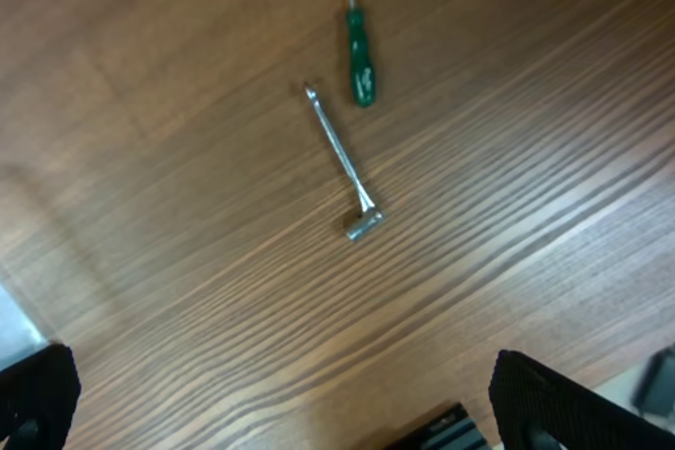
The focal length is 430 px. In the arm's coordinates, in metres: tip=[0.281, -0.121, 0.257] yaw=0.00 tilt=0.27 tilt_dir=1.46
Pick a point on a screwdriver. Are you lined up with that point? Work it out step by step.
Screwdriver: at (358, 41)
Spot straight below the gripper: (274, 202)
Offset right in the picture: about 0.065 m
Offset up in the picture: about 0.128 m
Picture right, in the arm's axes = (cos(yaw), sin(yaw)) = (cos(0.00), sin(0.00)) = (1.000, 0.000)
Picture up, in the arm's axes = (-sin(yaw), cos(yaw)) = (0.000, 1.000)
Move = offset right * picture right + offset up * picture up = 0.065 * (1.000, 0.000) + 0.128 * (0.000, 1.000) = (0.065, 0.128) m
New position = tip + move = (0.281, -0.121) + (0.065, 0.128) = (0.346, 0.007) m
Distance to move = sqrt(0.065^2 + 0.128^2) = 0.144 m
Lined up (within 0.02 m)? 0.144 >= 0.02, so no
